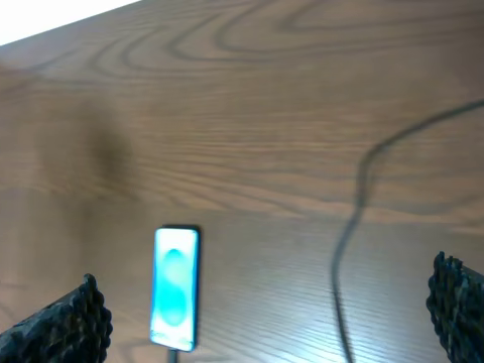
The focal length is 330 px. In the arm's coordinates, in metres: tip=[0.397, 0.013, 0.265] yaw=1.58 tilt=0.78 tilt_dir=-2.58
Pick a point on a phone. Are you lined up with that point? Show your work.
Phone: pixel (176, 243)
Going straight down, the gripper lands at: (380, 265)
Offset right in the image: about -0.261 m
Offset up in the image: about 0.022 m
Image right, in the arm's axes = (cos(yaw), sin(yaw)) = (cos(1.58), sin(1.58)) = (-0.009, 1.000)
Image up, in the arm's axes = (-sin(yaw), cos(yaw)) = (-1.000, -0.009)
Move = offset right * image right + offset up * image up = -0.261 * (-0.009, 1.000) + 0.022 * (-1.000, -0.009) = (-0.020, -0.261) m
Target = tip + move = (0.397, 0.013) + (-0.020, -0.261) = (0.377, -0.248) m
Distance to move = sqrt((-0.020)^2 + (-0.261)^2) = 0.262 m
Lined up (within 0.02 m)? 0.262 >= 0.02, so no
